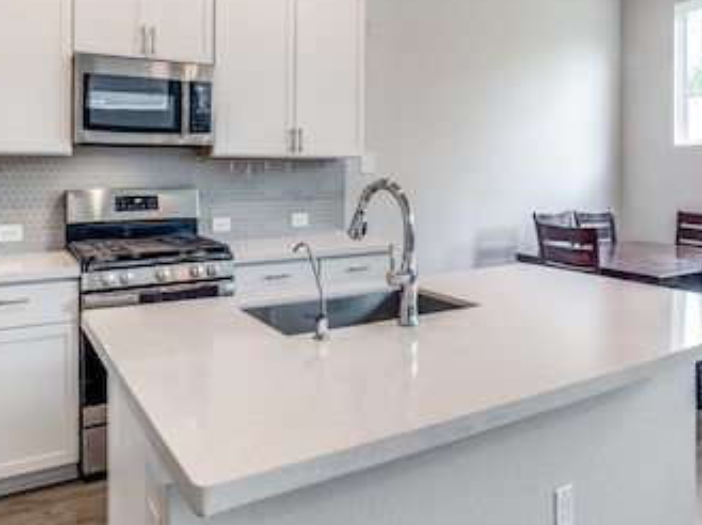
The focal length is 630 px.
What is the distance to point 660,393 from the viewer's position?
193 centimetres

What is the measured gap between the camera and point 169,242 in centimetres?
308

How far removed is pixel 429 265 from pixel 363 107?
129 centimetres

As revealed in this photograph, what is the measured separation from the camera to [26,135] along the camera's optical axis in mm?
2664

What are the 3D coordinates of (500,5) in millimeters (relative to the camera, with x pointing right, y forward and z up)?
(1125, 4553, 1943)

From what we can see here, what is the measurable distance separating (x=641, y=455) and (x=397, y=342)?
2.81 ft

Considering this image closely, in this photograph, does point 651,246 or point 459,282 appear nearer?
point 459,282

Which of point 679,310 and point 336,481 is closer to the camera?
point 336,481

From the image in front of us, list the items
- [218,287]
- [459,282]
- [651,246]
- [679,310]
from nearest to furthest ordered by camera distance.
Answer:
[679,310]
[459,282]
[218,287]
[651,246]

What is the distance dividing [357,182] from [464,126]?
101 cm

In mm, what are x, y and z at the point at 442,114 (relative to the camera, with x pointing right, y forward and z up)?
(647, 4351, 1058)

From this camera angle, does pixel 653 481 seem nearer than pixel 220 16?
Yes

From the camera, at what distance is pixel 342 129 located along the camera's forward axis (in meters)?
3.53

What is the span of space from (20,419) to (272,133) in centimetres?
173

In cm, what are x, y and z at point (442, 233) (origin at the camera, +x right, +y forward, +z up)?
(65, 446, 22)

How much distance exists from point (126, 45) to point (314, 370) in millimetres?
2103

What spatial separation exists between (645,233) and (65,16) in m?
4.77

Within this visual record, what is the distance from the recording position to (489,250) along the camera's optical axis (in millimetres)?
4745

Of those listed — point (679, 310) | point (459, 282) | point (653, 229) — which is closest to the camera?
point (679, 310)

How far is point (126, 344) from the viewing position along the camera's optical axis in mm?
1548

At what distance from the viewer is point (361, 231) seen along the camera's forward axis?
1631 mm

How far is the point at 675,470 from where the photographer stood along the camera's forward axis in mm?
2020

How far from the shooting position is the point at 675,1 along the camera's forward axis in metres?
4.96
